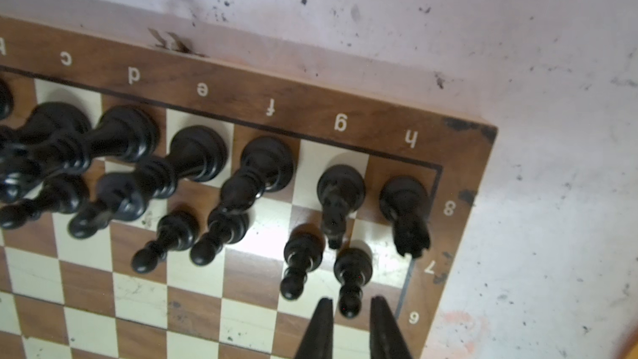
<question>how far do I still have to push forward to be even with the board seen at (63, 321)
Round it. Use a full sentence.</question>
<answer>Depth-wise, along the approach, the board seen at (63, 321) lies in front of the fingers by 3 centimeters.</answer>
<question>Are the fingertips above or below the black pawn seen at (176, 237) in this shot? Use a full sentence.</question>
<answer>The fingertips appear below the black pawn seen at (176, 237) in the shot.</answer>
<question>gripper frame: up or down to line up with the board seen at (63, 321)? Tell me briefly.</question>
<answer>Go down.</answer>
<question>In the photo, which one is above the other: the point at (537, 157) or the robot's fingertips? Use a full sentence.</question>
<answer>The point at (537, 157) appears above the robot's fingertips in the photo.</answer>
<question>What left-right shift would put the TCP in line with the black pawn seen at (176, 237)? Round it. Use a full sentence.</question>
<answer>The side-to-side move that centers the gripper on the black pawn seen at (176, 237) is 7 centimeters left.</answer>
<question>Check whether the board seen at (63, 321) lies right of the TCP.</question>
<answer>No</answer>
